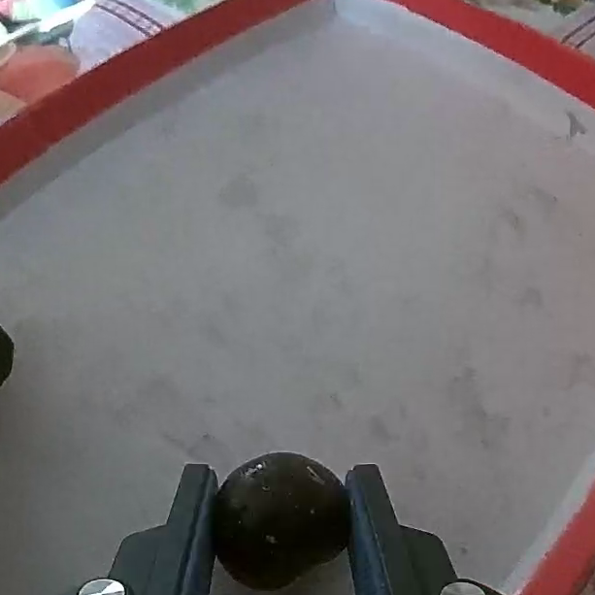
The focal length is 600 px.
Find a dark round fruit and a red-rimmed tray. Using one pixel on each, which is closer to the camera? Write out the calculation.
Dark round fruit: at (280, 515), depth ≈ 10.8 cm
Red-rimmed tray: at (345, 217), depth ≈ 18.1 cm
Compare the depths: 10.8 < 18.1
Answer: dark round fruit
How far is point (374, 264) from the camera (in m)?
0.170
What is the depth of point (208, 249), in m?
0.176
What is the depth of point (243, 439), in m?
0.143
